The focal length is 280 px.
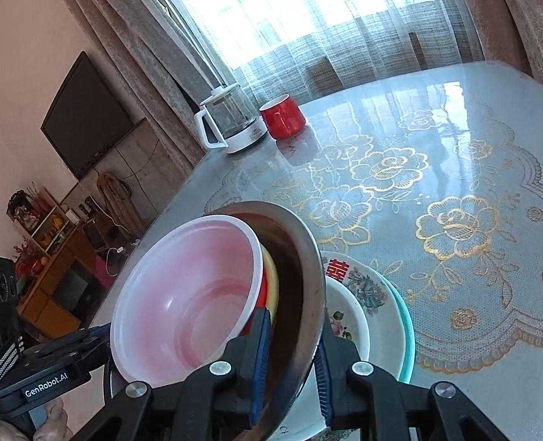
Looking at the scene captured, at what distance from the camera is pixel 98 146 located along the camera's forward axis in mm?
1582

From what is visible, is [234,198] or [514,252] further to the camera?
[234,198]

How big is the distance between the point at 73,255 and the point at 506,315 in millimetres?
3073

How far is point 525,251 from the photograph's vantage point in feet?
0.547

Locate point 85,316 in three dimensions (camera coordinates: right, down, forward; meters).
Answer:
(-2.007, 0.961, 2.317)

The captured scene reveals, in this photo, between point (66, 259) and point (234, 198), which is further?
point (66, 259)

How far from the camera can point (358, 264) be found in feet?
0.702

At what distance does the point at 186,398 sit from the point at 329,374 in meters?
0.044

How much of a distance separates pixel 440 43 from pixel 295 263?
41.48 inches

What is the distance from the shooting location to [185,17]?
901 millimetres

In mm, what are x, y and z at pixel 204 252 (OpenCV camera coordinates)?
(-49, 23, 195)

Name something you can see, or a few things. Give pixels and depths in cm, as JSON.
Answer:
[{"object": "steel bowl", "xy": [299, 287], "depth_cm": 12.6}, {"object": "teal-rimmed plate", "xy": [405, 323], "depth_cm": 16.2}, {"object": "red bowl", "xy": [262, 292], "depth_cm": 12.8}]

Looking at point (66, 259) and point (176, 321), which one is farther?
point (66, 259)

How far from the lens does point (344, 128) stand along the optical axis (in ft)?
1.738

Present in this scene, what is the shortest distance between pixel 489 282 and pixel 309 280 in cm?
17.3

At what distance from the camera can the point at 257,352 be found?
87mm

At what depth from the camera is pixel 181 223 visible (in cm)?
57.4

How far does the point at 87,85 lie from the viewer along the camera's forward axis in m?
1.245
